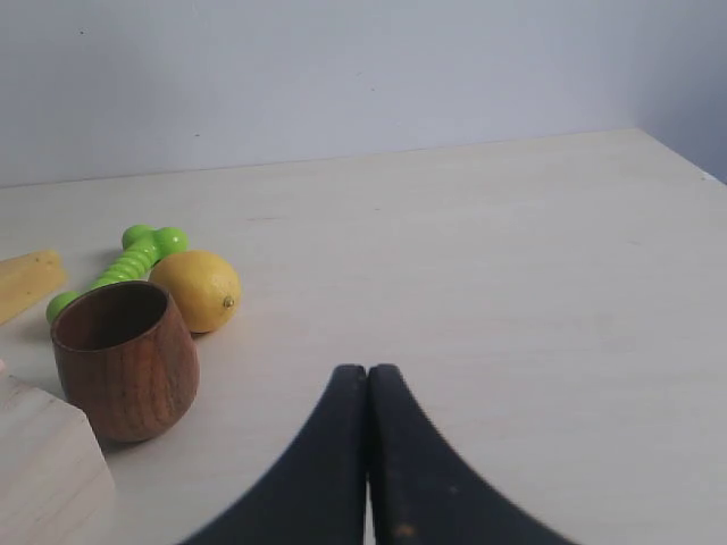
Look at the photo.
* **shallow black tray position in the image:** Shallow black tray not found
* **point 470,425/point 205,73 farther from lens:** point 205,73
